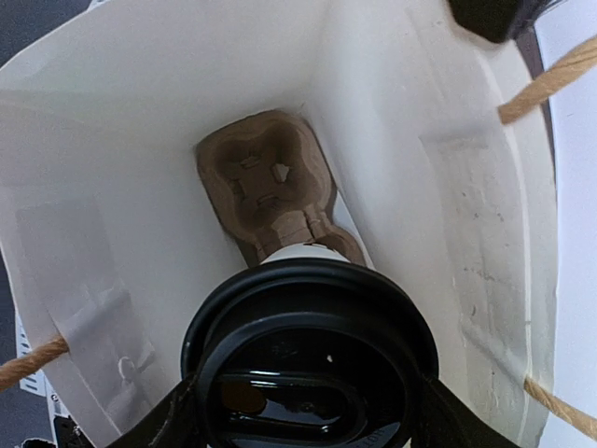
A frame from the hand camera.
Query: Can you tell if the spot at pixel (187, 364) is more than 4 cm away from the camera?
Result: Yes.
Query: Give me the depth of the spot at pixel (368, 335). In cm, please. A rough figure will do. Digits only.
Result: 8
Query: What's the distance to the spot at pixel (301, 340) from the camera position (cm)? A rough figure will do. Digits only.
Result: 8
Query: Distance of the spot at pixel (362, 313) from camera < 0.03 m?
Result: No.
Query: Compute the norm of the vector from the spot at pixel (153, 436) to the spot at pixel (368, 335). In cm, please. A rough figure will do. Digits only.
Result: 6
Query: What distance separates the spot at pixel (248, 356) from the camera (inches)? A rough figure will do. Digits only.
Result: 3
